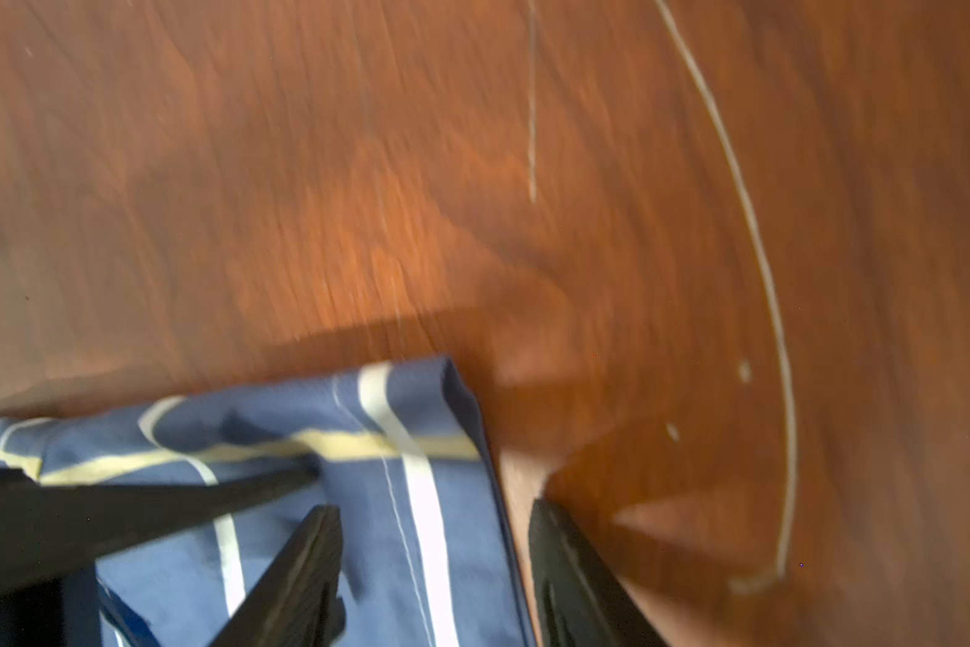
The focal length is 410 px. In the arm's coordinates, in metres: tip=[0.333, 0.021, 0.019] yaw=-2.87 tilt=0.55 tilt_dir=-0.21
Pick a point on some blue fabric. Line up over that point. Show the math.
Blue fabric: pixel (493, 635)
Where the gripper would land: (460, 514)
Offset right in the picture: about 0.009 m
Offset up in the picture: about -0.030 m
Picture right, in the arm's axes = (cos(yaw), sin(yaw)) = (cos(-2.87), sin(-2.87)) = (-0.963, -0.268)
Picture up, in the arm's axes = (-sin(yaw), cos(yaw)) = (0.268, -0.963)
Move = offset right * picture right + offset up * picture up = 0.009 * (-0.963, -0.268) + (-0.030) * (0.268, -0.963) = (-0.017, 0.026) m
Target = tip + move = (0.333, 0.021) + (-0.017, 0.026) = (0.316, 0.047) m
Length of the move = sqrt((-0.017)^2 + 0.026^2) = 0.031 m
Lined up before moving (within 0.02 m)? 0.031 >= 0.02, so no
